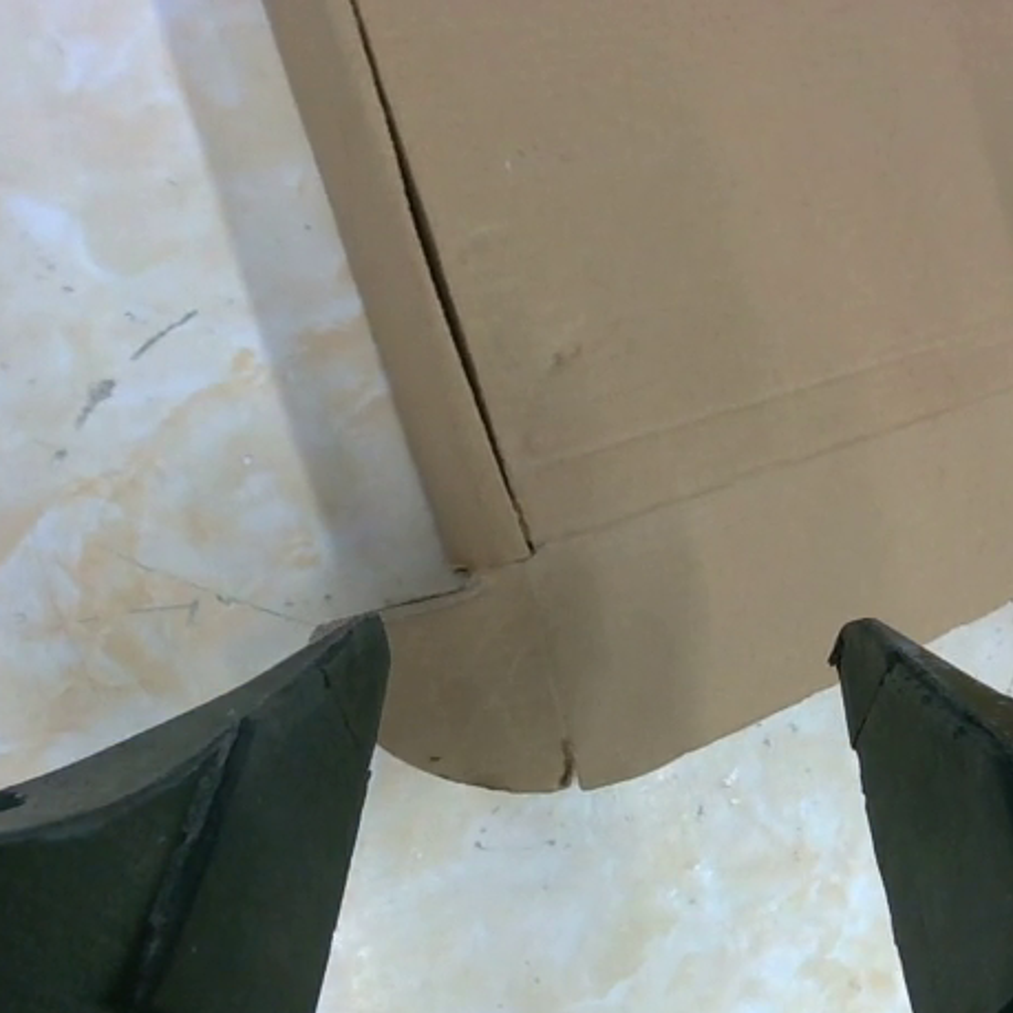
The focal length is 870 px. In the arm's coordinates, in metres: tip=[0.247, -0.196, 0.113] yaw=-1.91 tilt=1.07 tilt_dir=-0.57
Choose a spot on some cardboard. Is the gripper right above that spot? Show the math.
Cardboard: at (800, 318)
Where the gripper would land: (554, 646)
Offset right in the image ≈ 0.061 m
Offset up in the image ≈ 0.081 m
Image right, in the arm's axes = (cos(yaw), sin(yaw)) = (cos(-1.91), sin(-1.91)) = (-0.333, -0.943)
Image up, in the arm's axes = (-sin(yaw), cos(yaw)) = (0.943, -0.333)
Move = offset right × image right + offset up × image up = 0.061 × (-0.333, -0.943) + 0.081 × (0.943, -0.333) = (0.056, -0.084) m
New position = tip + move = (0.247, -0.196) + (0.056, -0.084) = (0.303, -0.280) m
Distance to move = √(0.056² + (-0.084)²) = 0.101 m
Lined up (within 0.02 m)? 0.101 ≥ 0.02, so no
